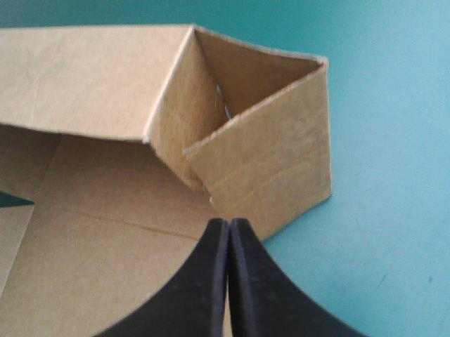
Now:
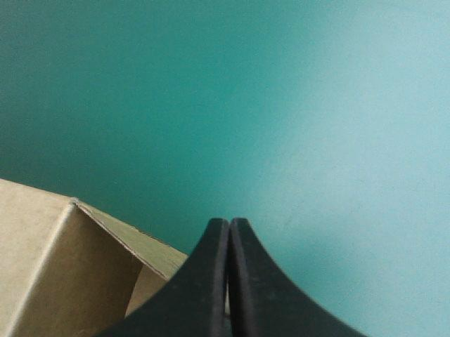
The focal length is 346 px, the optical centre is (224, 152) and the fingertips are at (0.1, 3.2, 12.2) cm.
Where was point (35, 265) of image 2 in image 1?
[174, 59]
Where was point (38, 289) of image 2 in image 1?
[174, 79]
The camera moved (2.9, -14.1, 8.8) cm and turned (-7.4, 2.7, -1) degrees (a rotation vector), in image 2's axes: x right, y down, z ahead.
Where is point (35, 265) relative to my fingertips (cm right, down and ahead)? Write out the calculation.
In image 1: (174, 59)
Lens distortion: small
With the camera's turn undone = (174, 59) rotated by (7.4, -2.7, 1) degrees = (157, 7)
Shift in y = 7 − 265 = -258 px
Pixels from centre = 7 − 152 = -145 px
Depth = (focal length × move down − pixels from centre × move ahead) ÷ shift = (346 × (-14.1) − (-145) × 8.8) ÷ (-258) = (-4878.6 − (-1276)) ÷ (-258) = -3602.6 ÷ (-258) = 14.0 cm
Right of the camera ≈ -7.5 cm
Down from the camera ≈ 4.5 cm
Offset = (right, down, depth) − fingertips = (-7.5, 4.5, 14.0) − (0.1, 3.2, 12.2) = (-7.6, 1.3, 1.8) cm
Would closing now pinch that exact spot? no
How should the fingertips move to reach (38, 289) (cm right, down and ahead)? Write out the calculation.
In image 1: (174, 79)
Lens distortion: small
With the camera's turn undone = (174, 79) rotated by (7.4, -2.7, 1) degrees = (157, 29)
Shift in y = 29 − 289 = -260 px
Pixels from centre = 29 − 152 = -123 px
Depth = (focal length × move down − pixels from centre × move ahead) ÷ shift = (346 × (-14.1) − (-123) × 8.8) ÷ (-260) = (-4878.6 − (-1082.4)) ÷ (-260) = -3796.2 ÷ (-260) = 14.6 cm
Right of the camera ≈ -7.7 cm
Down from the camera ≈ 5.7 cm
Offset = (right, down, depth) − fingertips = (-7.7, 5.7, 14.6) − (0.1, 3.2, 12.2) = (-7.8, 2.5, 2.4) cm
Would closing now pinch that exact spot? no
